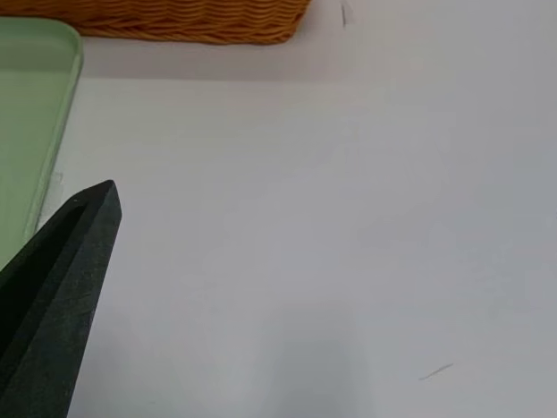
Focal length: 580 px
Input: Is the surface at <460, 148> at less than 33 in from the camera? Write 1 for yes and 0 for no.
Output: 1
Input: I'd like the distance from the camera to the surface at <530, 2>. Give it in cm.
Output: 48.0 cm
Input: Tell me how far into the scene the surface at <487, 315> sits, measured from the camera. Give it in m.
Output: 0.288 m
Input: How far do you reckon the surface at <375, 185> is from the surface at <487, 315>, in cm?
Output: 9.8 cm
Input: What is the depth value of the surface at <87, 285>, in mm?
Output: 107 mm
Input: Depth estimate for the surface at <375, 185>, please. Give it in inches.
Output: 13.4 in
